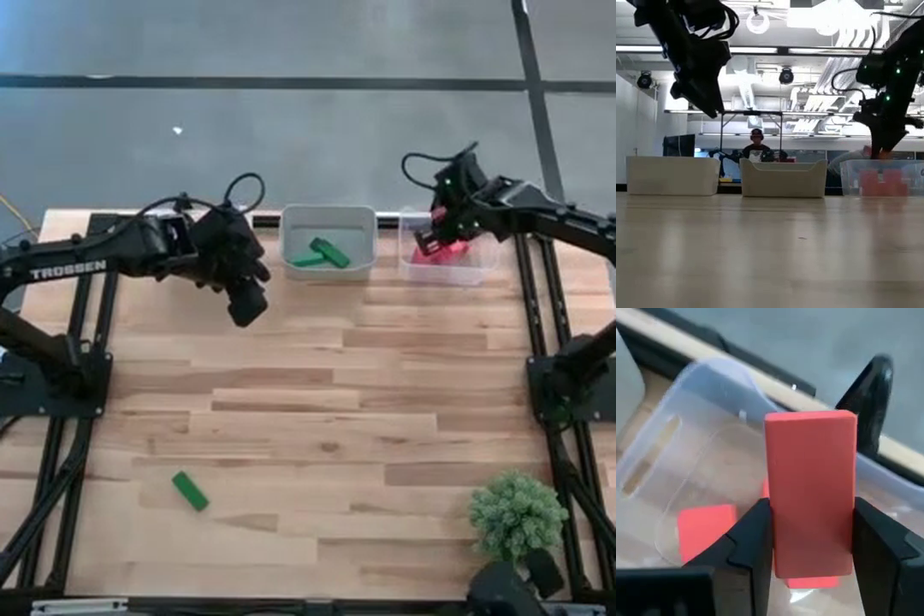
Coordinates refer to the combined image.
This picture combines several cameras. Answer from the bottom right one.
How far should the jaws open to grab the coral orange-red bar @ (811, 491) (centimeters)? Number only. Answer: 2.8
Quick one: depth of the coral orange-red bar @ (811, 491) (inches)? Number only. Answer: 3.6
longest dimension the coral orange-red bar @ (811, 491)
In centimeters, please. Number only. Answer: 5.8
